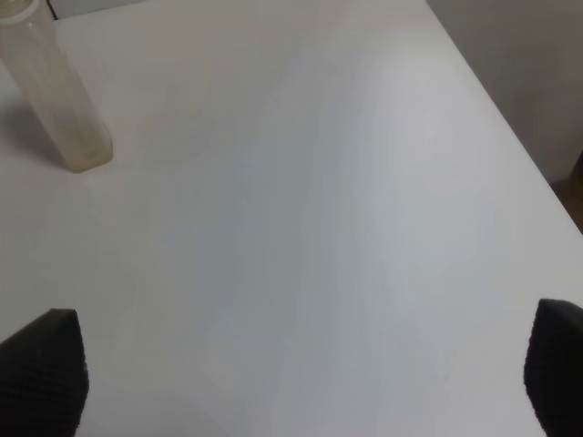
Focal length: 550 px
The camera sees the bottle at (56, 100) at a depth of 43.2 centimetres.
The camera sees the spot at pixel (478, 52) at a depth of 85.8 centimetres.
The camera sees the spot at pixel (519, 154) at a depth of 45.1 centimetres.
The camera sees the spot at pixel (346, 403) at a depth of 33.5 centimetres.
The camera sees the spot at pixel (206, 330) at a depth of 37.5 centimetres.
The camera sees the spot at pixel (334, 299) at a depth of 38.1 centimetres.
